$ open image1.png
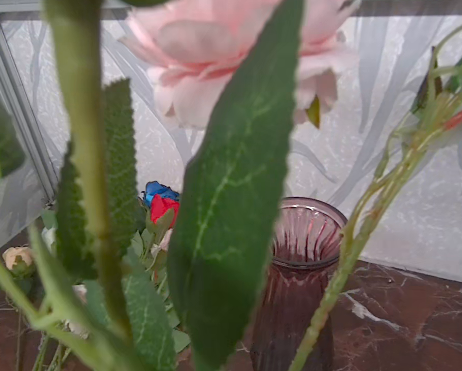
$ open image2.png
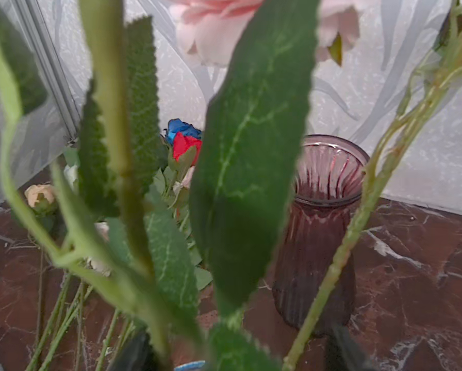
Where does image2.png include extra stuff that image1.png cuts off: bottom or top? bottom
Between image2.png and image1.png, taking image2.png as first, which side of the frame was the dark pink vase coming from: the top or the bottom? the top
